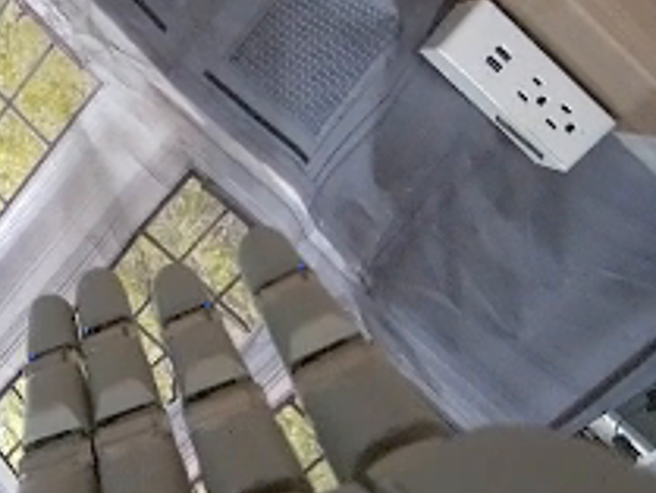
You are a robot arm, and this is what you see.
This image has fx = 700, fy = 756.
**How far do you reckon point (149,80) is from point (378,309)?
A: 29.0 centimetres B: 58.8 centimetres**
A

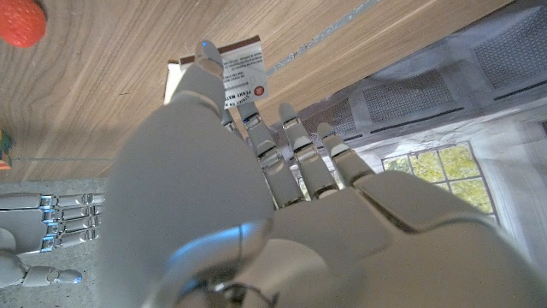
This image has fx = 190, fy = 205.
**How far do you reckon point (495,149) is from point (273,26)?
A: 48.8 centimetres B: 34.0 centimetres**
A

